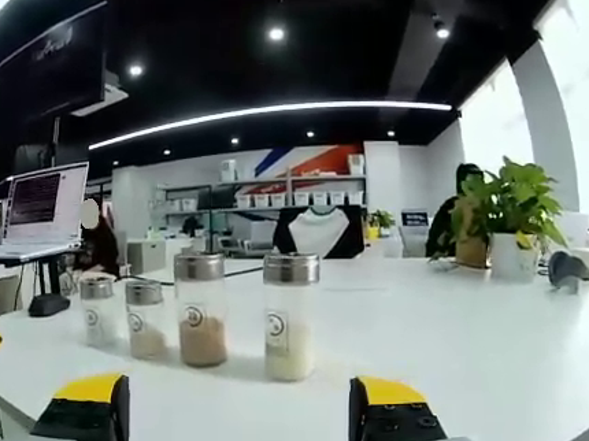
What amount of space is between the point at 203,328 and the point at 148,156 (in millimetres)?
5767

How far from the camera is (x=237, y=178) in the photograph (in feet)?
18.29

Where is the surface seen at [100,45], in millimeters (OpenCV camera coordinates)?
(-480, -494, 545)

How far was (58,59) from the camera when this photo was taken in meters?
0.54

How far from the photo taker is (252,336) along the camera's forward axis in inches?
14.84

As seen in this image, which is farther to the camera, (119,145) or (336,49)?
(119,145)

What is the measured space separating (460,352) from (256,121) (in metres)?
5.30

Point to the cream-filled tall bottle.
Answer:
[291,314]

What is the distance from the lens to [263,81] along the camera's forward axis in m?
3.67

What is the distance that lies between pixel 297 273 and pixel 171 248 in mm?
3661

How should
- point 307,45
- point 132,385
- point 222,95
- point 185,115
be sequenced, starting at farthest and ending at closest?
1. point 185,115
2. point 222,95
3. point 307,45
4. point 132,385

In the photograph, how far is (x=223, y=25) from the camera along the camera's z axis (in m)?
2.42

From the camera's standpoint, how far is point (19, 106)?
54.5cm

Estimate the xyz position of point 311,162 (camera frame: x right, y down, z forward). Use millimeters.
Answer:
(347, -1113, 5498)

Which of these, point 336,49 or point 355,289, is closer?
point 355,289

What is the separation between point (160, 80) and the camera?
3235 millimetres

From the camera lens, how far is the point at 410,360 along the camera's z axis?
0.29 m

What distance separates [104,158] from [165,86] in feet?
7.89
